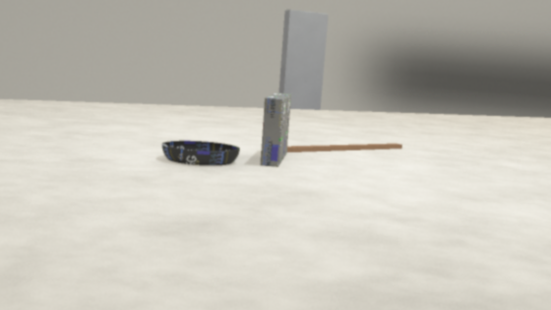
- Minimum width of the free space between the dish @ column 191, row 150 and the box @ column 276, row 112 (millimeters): 21
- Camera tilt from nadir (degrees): 82
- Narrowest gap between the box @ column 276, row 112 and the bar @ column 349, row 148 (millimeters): 5
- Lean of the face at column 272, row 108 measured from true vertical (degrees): 0
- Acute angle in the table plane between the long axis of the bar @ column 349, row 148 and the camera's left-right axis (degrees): 38
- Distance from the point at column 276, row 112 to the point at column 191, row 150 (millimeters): 90
